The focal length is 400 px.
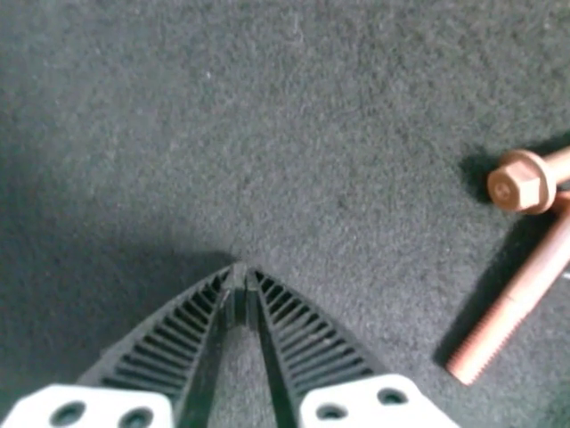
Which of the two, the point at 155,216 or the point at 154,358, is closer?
the point at 154,358

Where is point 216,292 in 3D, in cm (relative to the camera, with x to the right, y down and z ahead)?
(-1.9, 2.2, 11.6)

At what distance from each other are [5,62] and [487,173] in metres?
0.181

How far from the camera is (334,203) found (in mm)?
150

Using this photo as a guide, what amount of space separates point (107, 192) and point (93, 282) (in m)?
0.031

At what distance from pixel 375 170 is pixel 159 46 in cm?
9.1

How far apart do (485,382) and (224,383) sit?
0.096m

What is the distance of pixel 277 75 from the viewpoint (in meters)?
0.149

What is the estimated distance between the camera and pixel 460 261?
15.2 cm

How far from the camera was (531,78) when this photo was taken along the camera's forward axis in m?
0.156

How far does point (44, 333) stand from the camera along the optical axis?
135mm

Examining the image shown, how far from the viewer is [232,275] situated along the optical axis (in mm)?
122

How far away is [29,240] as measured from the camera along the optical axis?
5.46 inches

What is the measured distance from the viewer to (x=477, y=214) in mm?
153

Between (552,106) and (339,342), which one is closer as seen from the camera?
(339,342)

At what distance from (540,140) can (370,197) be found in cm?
7.0

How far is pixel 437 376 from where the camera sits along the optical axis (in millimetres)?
146

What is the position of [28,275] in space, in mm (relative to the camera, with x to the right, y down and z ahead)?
(-86, 20, 136)

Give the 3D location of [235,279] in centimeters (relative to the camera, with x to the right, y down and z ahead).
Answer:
(-1.5, 1.9, 12.2)

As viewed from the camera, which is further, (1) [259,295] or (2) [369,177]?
(2) [369,177]

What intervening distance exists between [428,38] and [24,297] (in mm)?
172
